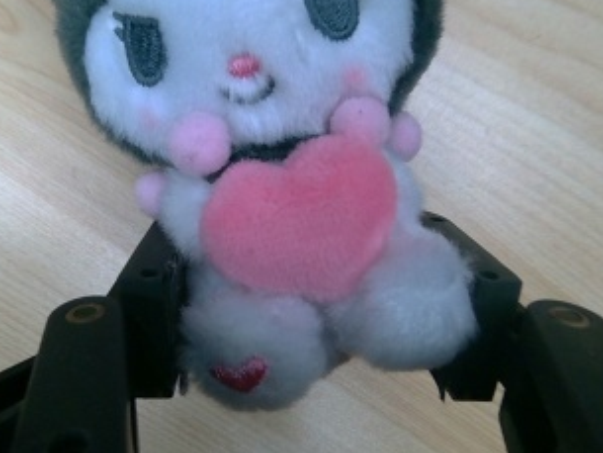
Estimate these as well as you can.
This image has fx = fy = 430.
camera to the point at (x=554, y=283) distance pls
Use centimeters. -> about 16.8 cm
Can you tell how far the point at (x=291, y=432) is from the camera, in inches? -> about 6.2 in
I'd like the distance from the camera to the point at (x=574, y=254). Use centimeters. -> about 16.9 cm
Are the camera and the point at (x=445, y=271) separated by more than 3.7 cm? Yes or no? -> yes
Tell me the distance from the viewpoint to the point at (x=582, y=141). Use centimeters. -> about 16.5 cm
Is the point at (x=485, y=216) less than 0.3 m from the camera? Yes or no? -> yes
